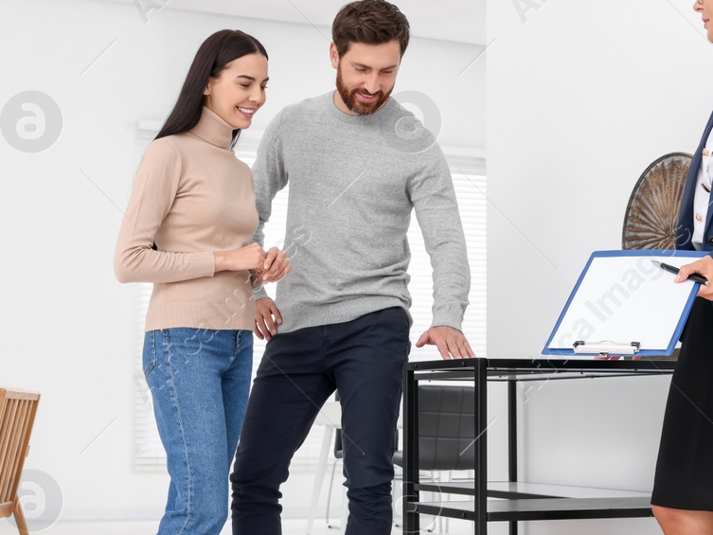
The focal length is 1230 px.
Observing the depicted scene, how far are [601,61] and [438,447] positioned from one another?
2831 mm

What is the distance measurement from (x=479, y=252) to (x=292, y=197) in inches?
223

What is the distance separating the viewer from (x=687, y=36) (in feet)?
9.37

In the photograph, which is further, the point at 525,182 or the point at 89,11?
the point at 89,11

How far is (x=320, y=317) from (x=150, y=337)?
446 millimetres

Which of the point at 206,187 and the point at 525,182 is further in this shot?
the point at 525,182

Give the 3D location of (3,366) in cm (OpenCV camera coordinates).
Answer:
(-199, 56, 676)

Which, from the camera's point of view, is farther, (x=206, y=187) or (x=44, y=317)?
(x=44, y=317)

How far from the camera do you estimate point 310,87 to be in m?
7.69

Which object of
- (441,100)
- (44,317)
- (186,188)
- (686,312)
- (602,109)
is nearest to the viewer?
(686,312)

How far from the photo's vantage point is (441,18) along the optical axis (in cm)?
763

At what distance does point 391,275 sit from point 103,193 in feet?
15.2

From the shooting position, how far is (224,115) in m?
2.49

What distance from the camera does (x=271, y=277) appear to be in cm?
238

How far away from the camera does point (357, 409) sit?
268cm

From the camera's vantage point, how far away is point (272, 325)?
2755mm

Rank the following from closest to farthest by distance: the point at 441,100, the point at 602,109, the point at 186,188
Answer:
the point at 186,188
the point at 602,109
the point at 441,100

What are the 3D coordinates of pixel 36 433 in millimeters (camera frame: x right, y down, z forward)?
(-1797, 931, 6764)

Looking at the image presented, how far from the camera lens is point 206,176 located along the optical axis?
2.45 metres

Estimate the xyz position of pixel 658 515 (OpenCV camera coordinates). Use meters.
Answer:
(0.52, 0.43, 2.21)

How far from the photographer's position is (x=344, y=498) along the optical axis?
25.7ft

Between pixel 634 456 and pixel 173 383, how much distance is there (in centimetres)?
114

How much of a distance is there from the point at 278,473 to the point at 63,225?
450 centimetres
